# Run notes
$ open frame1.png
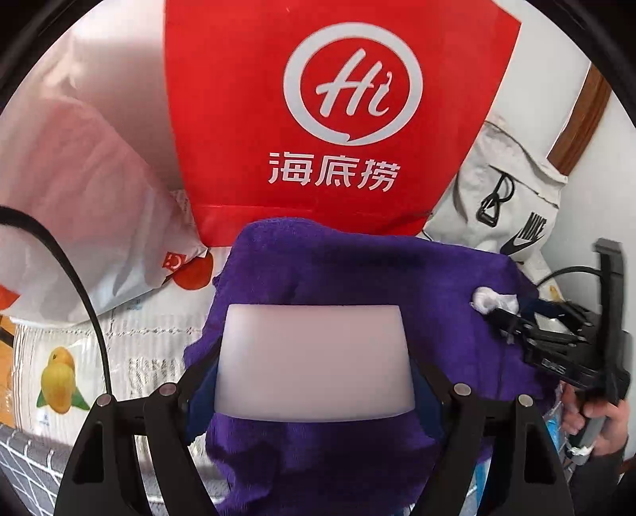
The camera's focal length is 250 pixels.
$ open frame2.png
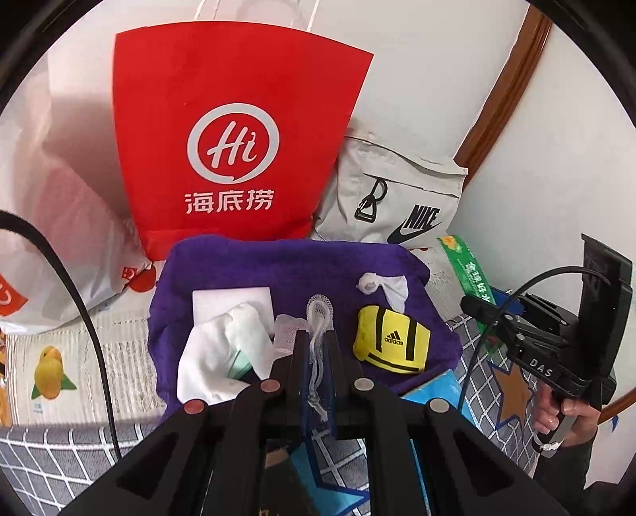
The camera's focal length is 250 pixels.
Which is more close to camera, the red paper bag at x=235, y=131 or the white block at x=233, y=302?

The red paper bag

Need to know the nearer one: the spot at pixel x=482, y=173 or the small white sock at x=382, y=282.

The small white sock at x=382, y=282

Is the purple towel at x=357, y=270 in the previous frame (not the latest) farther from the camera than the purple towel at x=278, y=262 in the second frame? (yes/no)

No

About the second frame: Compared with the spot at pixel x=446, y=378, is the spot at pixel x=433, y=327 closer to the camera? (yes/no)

No

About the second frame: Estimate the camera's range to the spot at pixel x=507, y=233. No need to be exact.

20 inches

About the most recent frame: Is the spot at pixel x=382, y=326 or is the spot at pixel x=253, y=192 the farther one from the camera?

The spot at pixel x=382, y=326

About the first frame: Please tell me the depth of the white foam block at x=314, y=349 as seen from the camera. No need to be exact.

4 inches

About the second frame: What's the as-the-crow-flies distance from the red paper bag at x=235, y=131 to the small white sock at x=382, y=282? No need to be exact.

10 inches

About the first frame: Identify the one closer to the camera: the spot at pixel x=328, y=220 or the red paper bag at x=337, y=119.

The red paper bag at x=337, y=119

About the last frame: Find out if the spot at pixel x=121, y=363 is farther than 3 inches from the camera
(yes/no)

Yes

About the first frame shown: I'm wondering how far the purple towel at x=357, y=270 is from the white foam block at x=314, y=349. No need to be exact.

5 inches

